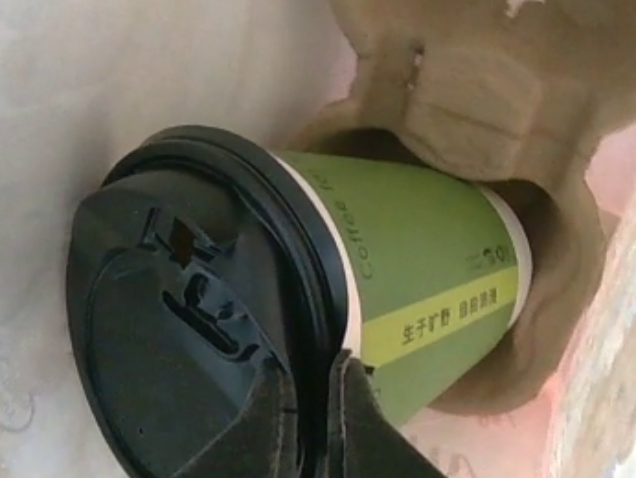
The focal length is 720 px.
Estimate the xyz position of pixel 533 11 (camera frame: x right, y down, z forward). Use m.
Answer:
(0.061, -0.064, 0.206)

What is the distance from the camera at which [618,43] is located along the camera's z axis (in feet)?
0.64

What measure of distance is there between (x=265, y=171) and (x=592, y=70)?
10.1 cm

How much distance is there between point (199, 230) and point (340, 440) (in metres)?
0.06

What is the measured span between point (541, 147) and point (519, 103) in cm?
1.5

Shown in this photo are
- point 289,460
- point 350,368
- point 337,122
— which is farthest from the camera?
point 337,122

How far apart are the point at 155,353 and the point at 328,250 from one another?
0.158 ft

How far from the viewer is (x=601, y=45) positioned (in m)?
0.20

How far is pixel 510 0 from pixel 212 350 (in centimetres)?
13.2

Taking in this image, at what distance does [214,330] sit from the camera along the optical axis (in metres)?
0.15

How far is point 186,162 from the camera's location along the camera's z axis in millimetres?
159

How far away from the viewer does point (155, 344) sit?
0.16 metres

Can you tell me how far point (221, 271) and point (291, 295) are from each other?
0.049ft

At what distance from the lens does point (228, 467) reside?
8.5cm

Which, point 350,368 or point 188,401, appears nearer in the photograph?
point 350,368

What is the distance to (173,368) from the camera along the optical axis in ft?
0.52

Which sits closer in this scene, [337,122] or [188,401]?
[188,401]

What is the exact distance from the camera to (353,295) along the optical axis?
149 millimetres

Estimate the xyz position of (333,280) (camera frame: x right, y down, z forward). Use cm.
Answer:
(0.3, 0.8, 14.6)

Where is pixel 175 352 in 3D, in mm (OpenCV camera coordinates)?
(-31, 25, 158)

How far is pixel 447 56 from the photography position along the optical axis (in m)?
0.21

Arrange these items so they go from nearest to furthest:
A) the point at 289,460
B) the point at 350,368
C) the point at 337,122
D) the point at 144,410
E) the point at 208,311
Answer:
the point at 289,460 → the point at 350,368 → the point at 208,311 → the point at 144,410 → the point at 337,122

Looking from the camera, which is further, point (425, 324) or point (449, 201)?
point (449, 201)
